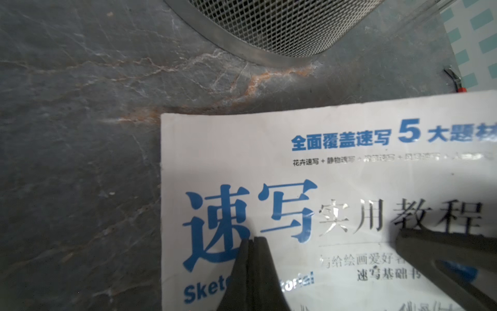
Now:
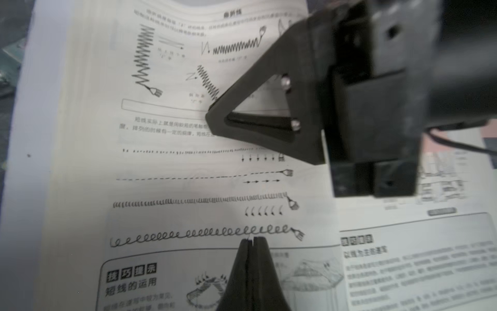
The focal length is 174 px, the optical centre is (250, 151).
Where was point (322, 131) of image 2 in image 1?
moved
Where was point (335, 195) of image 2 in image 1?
moved
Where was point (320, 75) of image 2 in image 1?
moved
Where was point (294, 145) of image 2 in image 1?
moved
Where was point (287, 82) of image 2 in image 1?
moved
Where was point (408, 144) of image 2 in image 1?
moved
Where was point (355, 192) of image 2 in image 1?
moved
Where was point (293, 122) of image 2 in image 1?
moved
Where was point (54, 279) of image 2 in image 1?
out of view
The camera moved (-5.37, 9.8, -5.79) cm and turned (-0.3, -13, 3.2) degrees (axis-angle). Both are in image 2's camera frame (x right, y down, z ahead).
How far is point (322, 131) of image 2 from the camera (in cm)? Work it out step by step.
In image 1: it moved, so can't triangulate
Depth ≈ 8.6 cm
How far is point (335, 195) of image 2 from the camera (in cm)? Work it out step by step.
In image 1: it moved, so can't triangulate
Depth ≈ 7.8 cm
